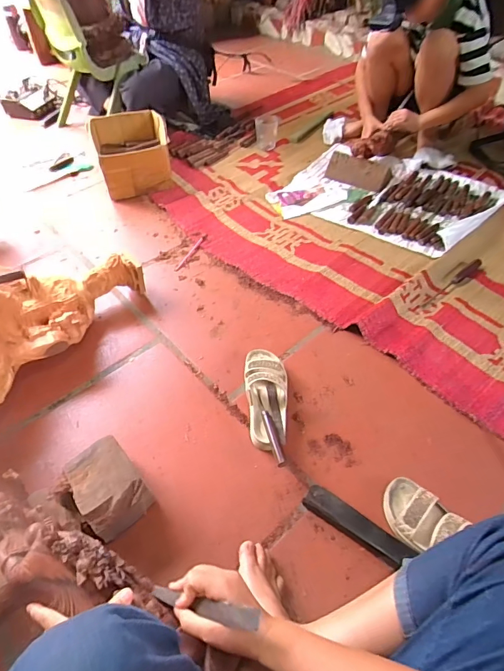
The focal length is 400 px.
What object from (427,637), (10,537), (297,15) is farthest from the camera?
(297,15)

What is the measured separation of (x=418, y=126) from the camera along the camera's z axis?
53.08 inches

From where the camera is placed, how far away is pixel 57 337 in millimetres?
879

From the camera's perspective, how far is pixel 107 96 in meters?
1.668

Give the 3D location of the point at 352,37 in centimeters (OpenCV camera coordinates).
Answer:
(52.0, -153.6, 208.0)

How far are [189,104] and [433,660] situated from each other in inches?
70.62

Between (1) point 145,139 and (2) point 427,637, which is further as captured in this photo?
(1) point 145,139

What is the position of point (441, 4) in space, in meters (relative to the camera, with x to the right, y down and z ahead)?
(0.552, -0.967, 1.179)

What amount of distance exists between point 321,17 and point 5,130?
1.730m

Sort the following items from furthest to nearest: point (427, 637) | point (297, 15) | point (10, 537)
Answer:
1. point (297, 15)
2. point (10, 537)
3. point (427, 637)

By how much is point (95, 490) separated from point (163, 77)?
4.884 feet

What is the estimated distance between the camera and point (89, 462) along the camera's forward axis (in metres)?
0.691

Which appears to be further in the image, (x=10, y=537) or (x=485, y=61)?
(x=485, y=61)

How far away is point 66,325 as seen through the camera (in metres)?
0.877

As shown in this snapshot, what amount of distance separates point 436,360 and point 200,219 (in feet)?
2.655

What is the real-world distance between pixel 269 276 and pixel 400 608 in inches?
31.66

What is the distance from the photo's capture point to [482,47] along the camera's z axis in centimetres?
113.9

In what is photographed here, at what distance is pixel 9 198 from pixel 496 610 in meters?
1.627

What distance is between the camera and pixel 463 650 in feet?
1.358

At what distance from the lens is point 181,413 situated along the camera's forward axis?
859 millimetres

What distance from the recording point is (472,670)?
406mm

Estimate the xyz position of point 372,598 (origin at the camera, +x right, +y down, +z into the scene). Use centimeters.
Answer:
(16.0, 34.9, 53.6)

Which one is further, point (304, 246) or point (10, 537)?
point (304, 246)
